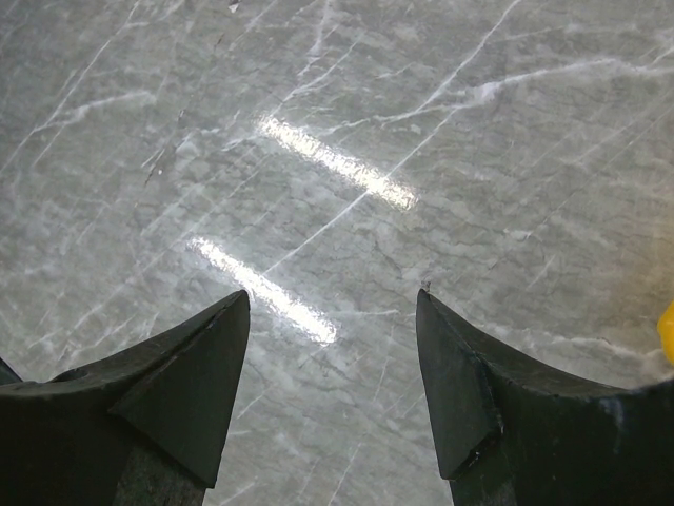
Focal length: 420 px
(1) Please give distance of the surface at (118, 116) from the surface at (591, 396). Round it.
Solution: 45 centimetres
(2) Work out how far the surface at (344, 143) is from the camera's viewpoint. Round it.
Solution: 32 centimetres
(3) Can you tell me whether the surface at (491, 268) or the surface at (118, 116) is closer to the camera?
Solution: the surface at (491, 268)
(4) the camera and the surface at (493, 103) less than 18 centimetres apart?
Solution: no
(5) Which sits further from the lens, the surface at (591, 396) or the surface at (205, 217)?
Solution: the surface at (205, 217)
(6) What's the depth of the surface at (228, 37) in this frame? Round it.
Solution: 36 centimetres
